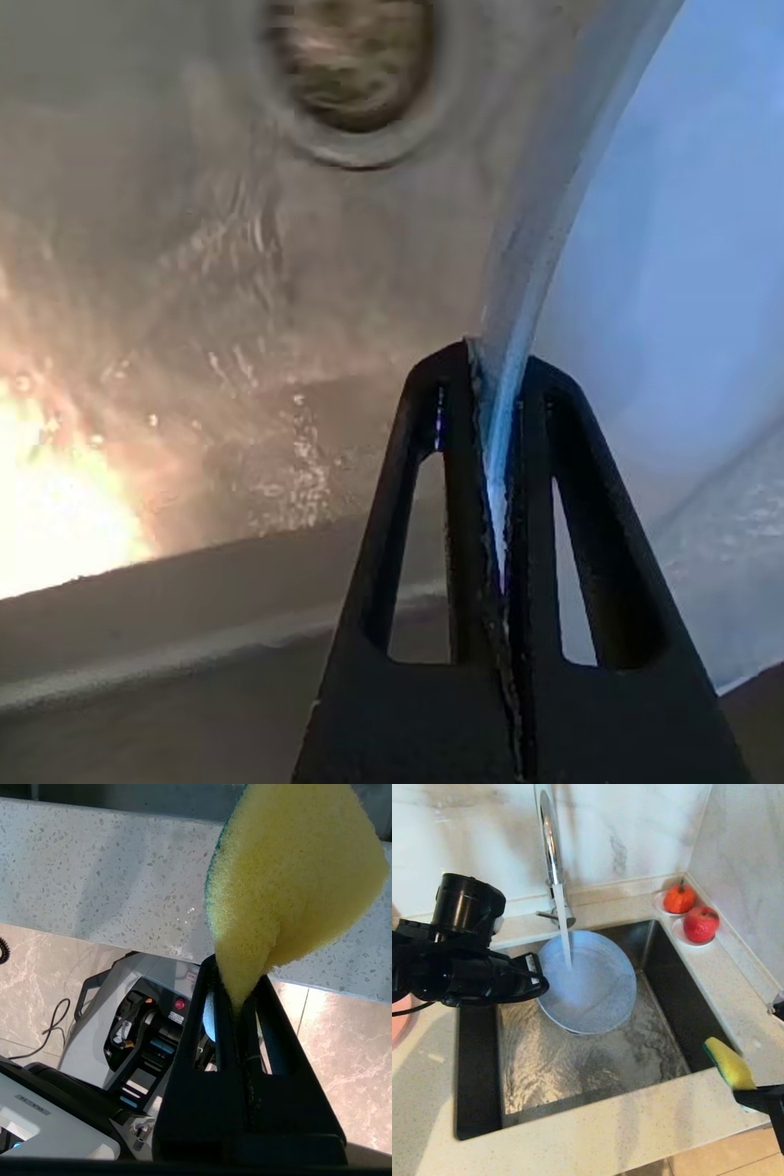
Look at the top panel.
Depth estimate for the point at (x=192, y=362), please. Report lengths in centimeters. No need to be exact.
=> 42 centimeters.
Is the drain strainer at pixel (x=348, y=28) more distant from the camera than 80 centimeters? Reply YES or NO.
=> NO.
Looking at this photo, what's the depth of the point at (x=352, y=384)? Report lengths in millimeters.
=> 452 millimeters.
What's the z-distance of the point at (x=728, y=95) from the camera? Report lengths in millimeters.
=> 154 millimeters.
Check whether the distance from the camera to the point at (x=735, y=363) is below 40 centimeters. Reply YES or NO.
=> YES.
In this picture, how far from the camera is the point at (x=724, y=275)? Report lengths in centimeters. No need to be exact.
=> 17 centimeters.
